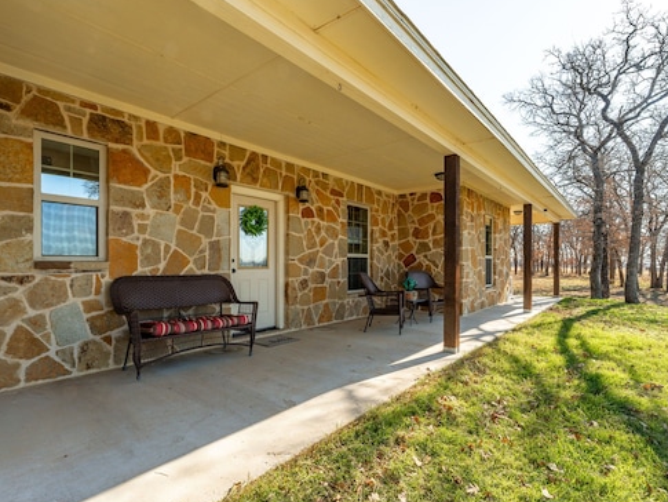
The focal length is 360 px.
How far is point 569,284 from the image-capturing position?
19.2 metres

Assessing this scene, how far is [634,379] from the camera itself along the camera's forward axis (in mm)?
3258

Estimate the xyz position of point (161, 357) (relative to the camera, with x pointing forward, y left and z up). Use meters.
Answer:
(3.21, 1.61, -0.99)

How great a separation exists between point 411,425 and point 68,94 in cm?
384

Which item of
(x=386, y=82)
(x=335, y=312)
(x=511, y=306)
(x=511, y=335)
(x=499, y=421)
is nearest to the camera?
(x=499, y=421)

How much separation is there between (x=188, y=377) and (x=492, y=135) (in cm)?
398

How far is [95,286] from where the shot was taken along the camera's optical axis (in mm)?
3158

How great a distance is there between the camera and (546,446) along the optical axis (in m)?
2.12

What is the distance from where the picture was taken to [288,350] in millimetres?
3949

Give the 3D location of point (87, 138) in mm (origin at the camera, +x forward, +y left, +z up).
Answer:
(3173, 2249, 1020)

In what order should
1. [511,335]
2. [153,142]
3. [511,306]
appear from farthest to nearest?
[511,306] → [511,335] → [153,142]

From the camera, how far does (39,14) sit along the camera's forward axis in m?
2.13

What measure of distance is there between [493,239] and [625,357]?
16.0 ft

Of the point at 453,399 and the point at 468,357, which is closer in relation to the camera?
the point at 453,399

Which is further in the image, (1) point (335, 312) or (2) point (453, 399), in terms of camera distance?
(1) point (335, 312)

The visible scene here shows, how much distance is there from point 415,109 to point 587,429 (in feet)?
9.25

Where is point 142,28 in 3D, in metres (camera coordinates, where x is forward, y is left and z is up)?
(2.26, 1.22, 1.41)

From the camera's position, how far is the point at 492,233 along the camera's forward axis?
847cm

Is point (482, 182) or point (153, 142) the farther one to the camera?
point (482, 182)

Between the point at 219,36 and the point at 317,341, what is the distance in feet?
10.9

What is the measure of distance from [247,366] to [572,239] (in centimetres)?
2444

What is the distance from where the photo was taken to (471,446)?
206 centimetres

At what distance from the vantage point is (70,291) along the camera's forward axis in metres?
3.02
